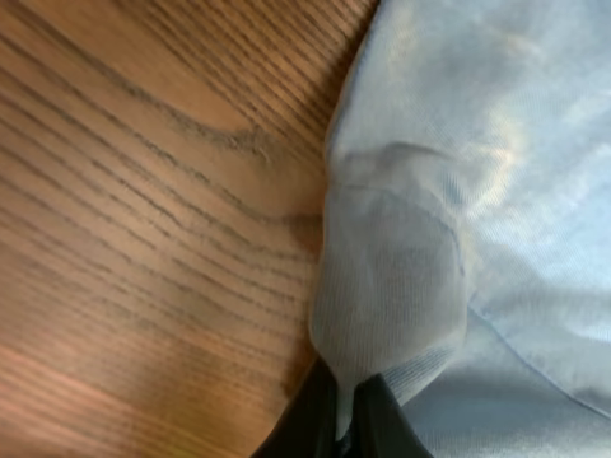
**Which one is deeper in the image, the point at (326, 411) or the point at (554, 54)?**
point at (554, 54)

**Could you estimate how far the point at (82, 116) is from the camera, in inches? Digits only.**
4.7

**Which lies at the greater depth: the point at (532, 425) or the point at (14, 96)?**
point at (532, 425)

